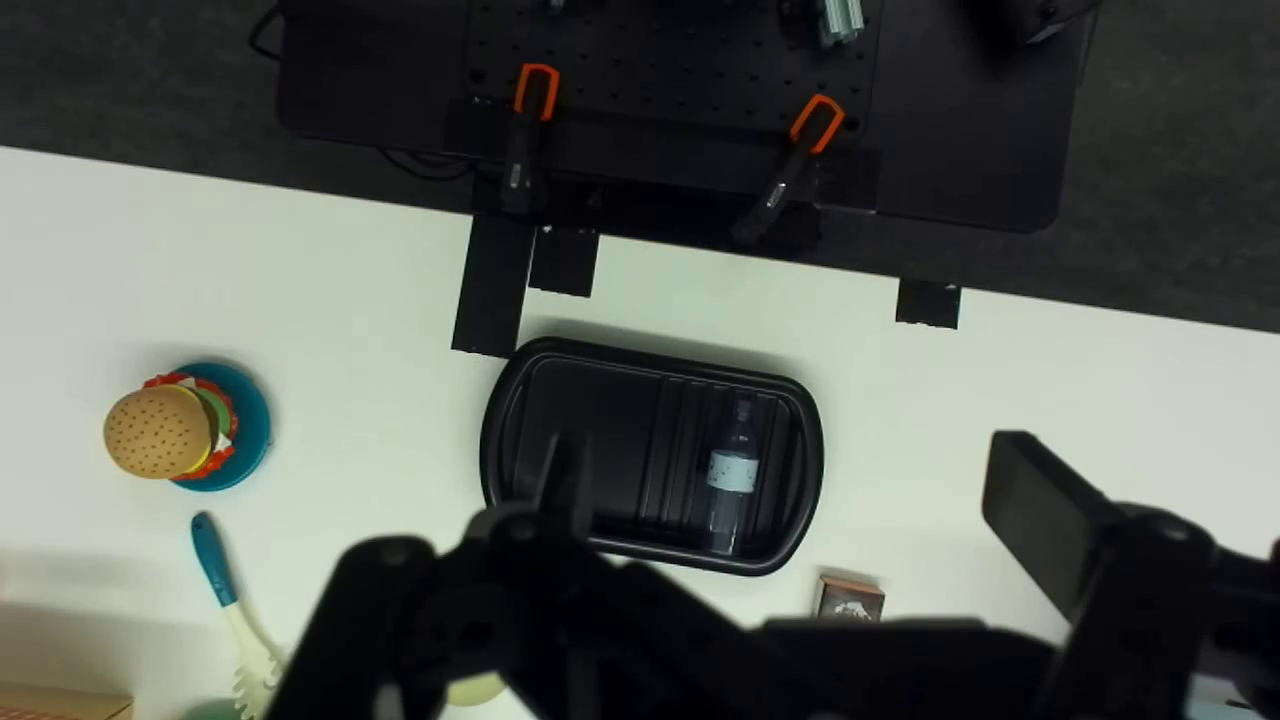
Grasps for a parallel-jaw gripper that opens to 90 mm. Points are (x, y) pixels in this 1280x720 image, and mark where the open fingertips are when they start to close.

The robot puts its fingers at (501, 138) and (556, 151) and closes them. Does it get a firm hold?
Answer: Yes

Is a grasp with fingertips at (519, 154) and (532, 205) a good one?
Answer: No

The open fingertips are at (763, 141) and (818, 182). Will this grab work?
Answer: Yes

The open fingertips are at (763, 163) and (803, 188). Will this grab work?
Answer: Yes

